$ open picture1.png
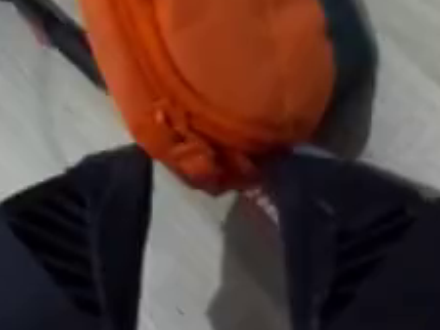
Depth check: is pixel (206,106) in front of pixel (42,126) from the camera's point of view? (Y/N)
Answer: Y.
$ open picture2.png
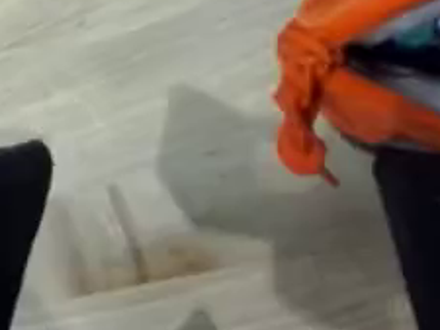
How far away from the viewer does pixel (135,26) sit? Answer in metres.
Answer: That's 0.301 meters.
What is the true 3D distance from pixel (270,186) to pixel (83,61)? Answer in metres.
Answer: Looks like 0.101 meters.
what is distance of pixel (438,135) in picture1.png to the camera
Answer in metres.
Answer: Maybe 0.227 meters.
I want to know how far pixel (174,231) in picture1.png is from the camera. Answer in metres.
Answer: 0.267 meters from the camera.
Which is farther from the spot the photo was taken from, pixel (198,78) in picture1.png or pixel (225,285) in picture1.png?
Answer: Pixel (225,285) in picture1.png is deeper.
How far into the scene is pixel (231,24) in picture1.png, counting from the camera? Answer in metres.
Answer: Approximately 0.190 meters.
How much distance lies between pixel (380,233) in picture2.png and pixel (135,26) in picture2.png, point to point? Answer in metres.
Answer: Best guess: 0.131 meters.
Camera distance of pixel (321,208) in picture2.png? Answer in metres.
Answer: It's about 0.279 meters away.
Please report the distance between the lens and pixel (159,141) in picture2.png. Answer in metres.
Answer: It's roughly 0.304 meters from the lens.
